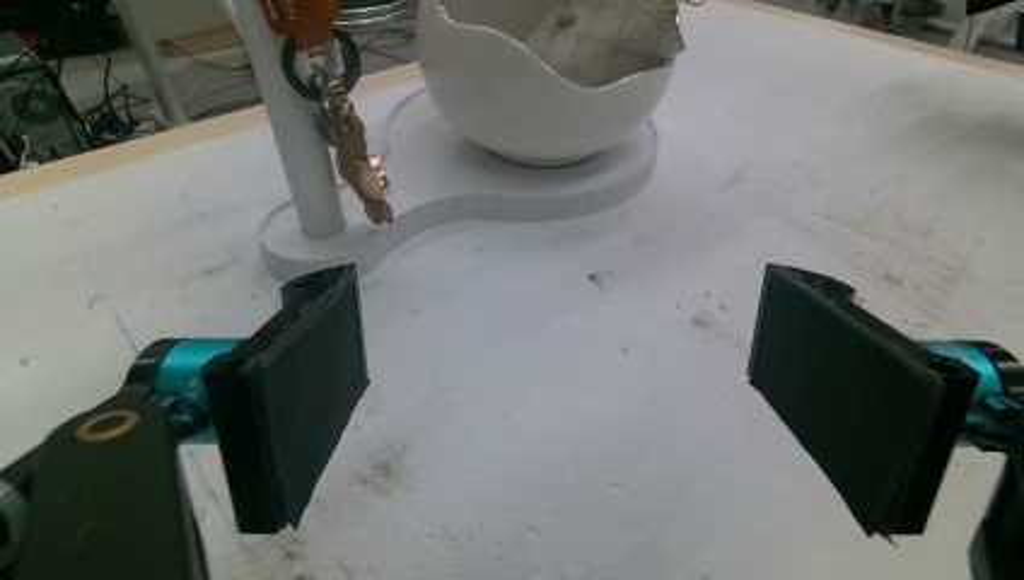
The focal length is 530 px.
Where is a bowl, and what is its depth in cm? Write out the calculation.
Location: (556, 114)
Edges: (426, 83), (667, 83)
Apparent size = 667 - 426 = 241 px
Physical size ≈ 12.0 cm
Depth = focal length · physical size / apparent size = 530 · 12.0 / 241 = 26.4 cm
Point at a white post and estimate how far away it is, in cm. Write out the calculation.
Location: (303, 153)
Edges: (271, 122), (313, 109)
Apparent size = √((313 - 271)² + (122 - 109)²) = 44 px
Physical size ≈ 1.8 cm
Depth = focal length · physical size / apparent size = 530 · 1.8 / 44 = 21.7 cm
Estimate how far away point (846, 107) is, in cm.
40.8
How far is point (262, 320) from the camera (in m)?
0.220
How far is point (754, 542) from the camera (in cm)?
15.9
